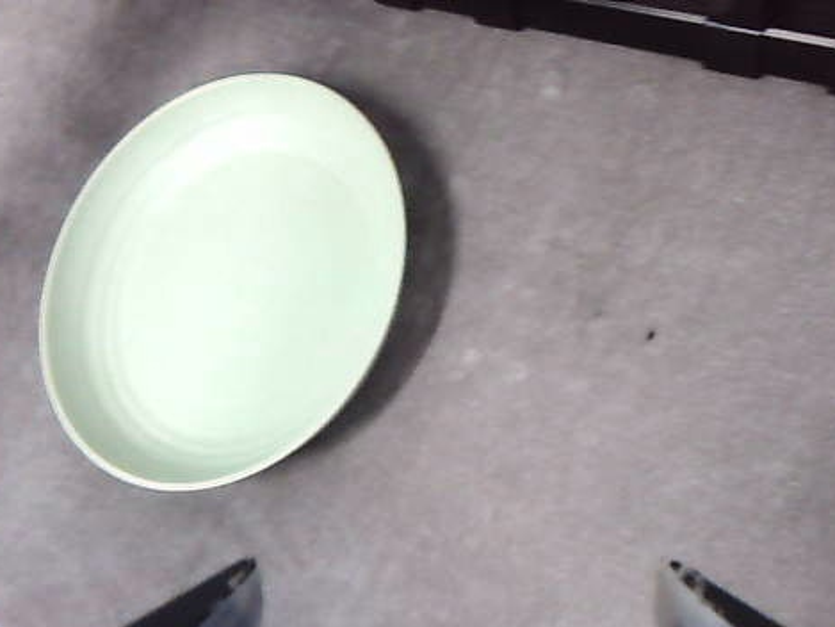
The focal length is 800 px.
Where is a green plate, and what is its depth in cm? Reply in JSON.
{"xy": [219, 275], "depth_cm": 39.5}
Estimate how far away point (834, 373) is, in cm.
28.7
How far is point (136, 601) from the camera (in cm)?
37.8
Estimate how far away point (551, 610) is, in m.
0.31
